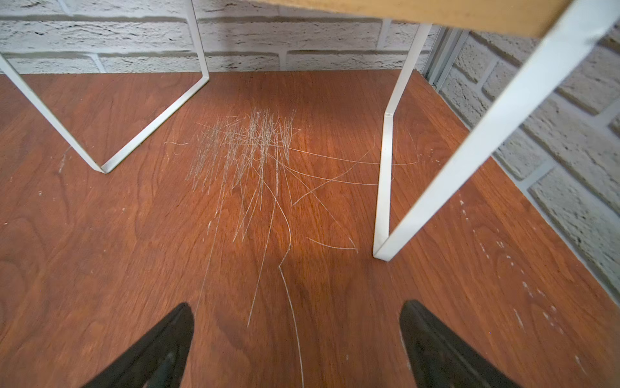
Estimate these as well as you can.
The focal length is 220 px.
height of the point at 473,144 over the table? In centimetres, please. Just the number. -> 11.9
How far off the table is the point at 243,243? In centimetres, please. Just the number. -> 0.0
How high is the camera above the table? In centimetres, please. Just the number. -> 17.5
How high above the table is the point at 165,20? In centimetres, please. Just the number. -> 6.4
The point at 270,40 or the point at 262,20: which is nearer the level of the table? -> point at 270,40
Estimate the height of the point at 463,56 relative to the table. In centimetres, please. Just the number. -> 2.9
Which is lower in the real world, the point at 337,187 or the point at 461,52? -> point at 337,187
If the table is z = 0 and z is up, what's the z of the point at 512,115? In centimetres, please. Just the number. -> 13.3
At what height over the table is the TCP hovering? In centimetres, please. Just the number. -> 6.9
